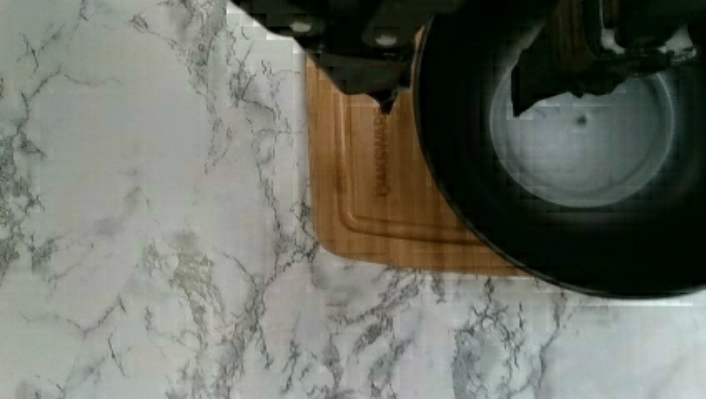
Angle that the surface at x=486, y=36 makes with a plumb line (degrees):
51 deg
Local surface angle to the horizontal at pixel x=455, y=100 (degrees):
48 deg
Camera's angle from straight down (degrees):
9 deg
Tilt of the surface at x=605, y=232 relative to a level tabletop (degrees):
37 deg
